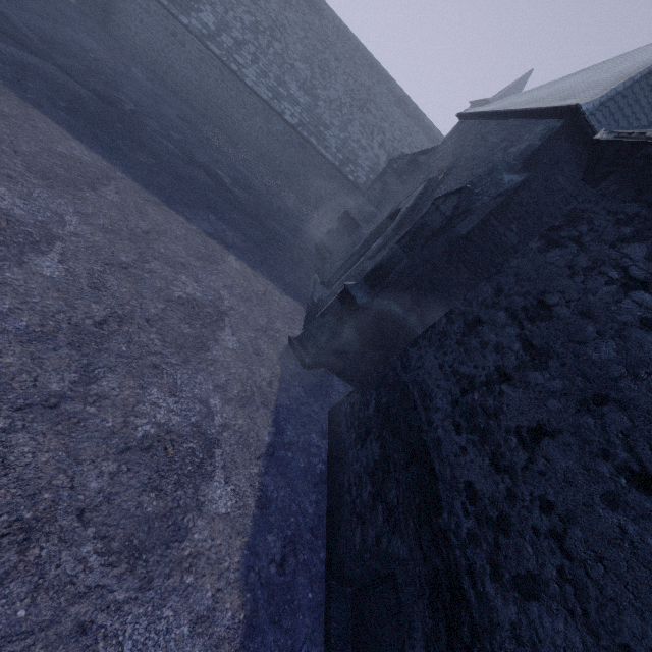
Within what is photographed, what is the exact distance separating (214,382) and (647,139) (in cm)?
736

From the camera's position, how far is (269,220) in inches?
560

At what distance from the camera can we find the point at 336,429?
7.13 metres

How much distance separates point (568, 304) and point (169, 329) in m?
6.54

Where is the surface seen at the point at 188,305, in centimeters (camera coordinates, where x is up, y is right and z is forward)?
(46, -299, 712)

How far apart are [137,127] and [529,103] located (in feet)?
40.7

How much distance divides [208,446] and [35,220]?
516cm

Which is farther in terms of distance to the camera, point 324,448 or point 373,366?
point 373,366

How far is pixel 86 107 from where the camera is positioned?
10.0 metres

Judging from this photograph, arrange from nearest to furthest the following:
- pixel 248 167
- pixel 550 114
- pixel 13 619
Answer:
1. pixel 13 619
2. pixel 550 114
3. pixel 248 167

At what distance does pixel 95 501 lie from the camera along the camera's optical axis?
3789mm

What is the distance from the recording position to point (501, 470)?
3740 millimetres

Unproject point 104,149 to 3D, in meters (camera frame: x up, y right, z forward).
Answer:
(4.93, -6.18, 9.09)

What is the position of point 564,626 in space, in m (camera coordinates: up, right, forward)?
(-2.43, 1.94, 2.64)

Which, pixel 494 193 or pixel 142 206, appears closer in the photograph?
pixel 494 193

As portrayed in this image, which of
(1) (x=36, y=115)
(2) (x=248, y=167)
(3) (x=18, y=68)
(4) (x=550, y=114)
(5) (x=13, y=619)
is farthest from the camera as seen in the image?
(2) (x=248, y=167)

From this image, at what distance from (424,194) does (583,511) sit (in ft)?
29.7

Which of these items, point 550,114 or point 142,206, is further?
point 142,206

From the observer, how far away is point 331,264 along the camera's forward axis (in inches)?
535

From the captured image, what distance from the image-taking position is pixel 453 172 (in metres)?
9.26

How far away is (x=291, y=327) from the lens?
9.40 metres

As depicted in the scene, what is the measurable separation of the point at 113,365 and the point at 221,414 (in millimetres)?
1874

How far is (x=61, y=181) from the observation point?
704cm
